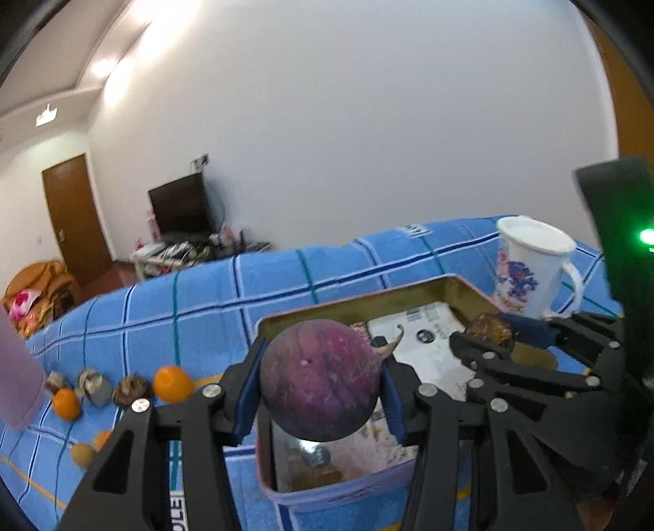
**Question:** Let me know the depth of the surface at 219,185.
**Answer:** 5.0 feet.

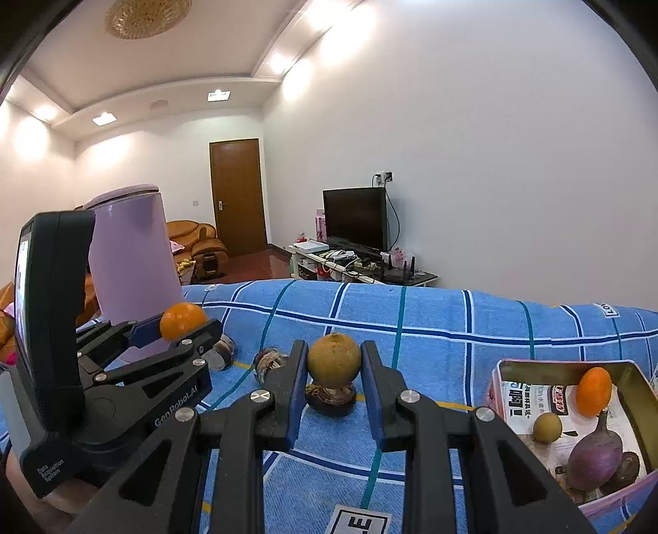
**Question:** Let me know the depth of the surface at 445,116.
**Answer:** 3.6 feet.

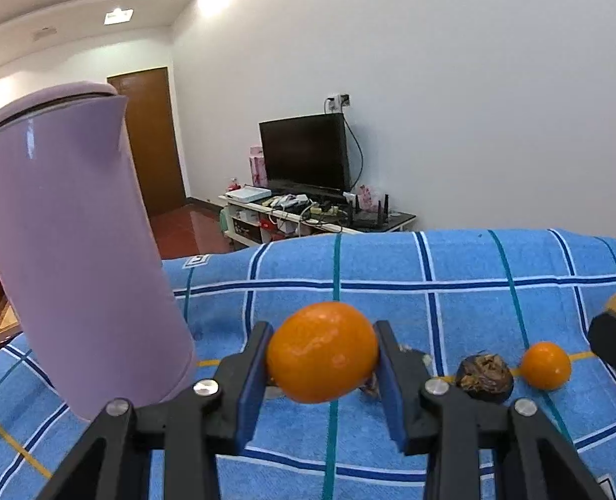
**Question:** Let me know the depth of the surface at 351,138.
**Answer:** 5.5 feet.

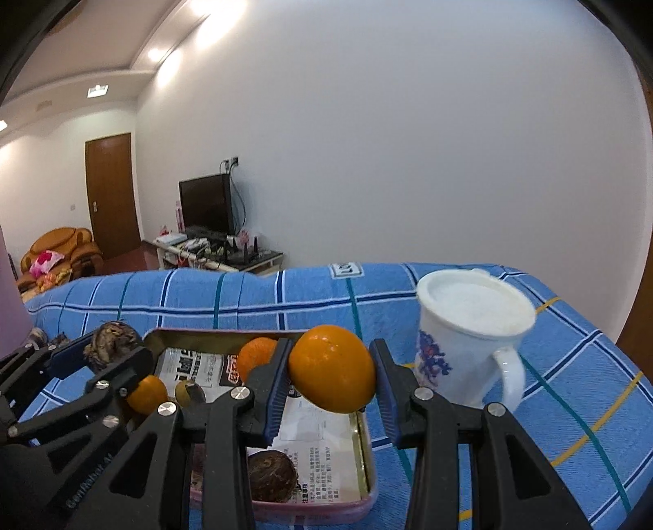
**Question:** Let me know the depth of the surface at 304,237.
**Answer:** 4.8 feet.

